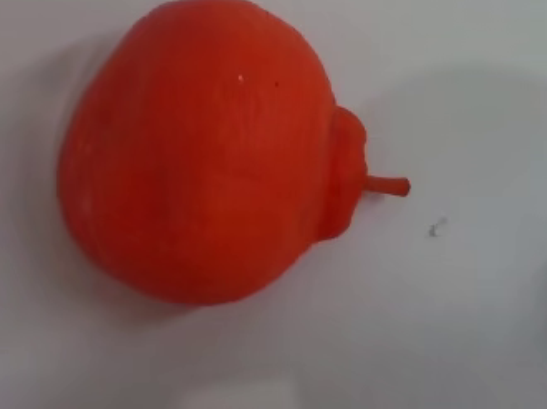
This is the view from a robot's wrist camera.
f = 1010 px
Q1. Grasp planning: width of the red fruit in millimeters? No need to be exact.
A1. Something like 79 mm.

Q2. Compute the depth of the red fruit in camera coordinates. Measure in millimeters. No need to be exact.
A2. It's 248 mm away.

